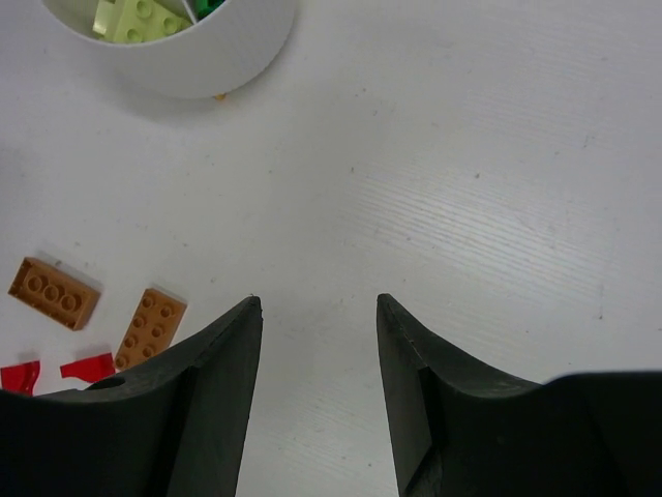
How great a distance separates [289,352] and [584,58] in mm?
290

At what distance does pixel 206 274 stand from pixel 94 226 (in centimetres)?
10.0

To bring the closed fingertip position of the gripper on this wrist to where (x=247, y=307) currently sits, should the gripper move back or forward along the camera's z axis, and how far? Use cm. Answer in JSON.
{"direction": "back", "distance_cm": 1.8}

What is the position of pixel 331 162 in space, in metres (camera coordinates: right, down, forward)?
(-0.001, -0.064, 0.296)

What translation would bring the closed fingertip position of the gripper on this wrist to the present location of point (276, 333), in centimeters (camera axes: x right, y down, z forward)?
(-3.5, 4.0, 14.5)

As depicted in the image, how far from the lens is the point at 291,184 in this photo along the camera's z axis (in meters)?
0.298

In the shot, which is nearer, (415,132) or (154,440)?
(154,440)

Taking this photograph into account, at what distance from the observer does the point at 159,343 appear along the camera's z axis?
29.6cm

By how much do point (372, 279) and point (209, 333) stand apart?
0.628 ft

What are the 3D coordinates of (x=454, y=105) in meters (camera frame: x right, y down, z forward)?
(0.086, -0.103, 0.287)

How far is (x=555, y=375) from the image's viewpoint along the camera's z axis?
270 millimetres

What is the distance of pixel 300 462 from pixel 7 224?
0.973 ft

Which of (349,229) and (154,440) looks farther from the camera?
(349,229)

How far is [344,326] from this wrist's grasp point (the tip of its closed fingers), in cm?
14.4

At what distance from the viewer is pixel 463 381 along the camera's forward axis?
0.073 meters

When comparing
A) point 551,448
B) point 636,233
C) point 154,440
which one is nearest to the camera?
point 551,448

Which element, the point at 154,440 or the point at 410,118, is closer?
the point at 154,440

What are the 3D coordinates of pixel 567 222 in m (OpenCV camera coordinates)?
(0.158, -0.020, 0.274)

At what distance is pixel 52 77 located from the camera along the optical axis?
1.073ft

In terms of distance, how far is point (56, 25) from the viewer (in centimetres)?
32.9

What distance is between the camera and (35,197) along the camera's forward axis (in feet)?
1.062

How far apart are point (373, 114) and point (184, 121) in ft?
0.472

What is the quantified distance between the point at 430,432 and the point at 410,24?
0.984 feet

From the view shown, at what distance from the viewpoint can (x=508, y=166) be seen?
0.281 m

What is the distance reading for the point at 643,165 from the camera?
0.270 m

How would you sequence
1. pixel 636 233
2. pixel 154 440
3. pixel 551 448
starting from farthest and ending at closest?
pixel 636 233
pixel 154 440
pixel 551 448

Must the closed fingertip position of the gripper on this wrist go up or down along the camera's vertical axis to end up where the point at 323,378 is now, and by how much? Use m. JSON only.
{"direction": "down", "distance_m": 0.071}
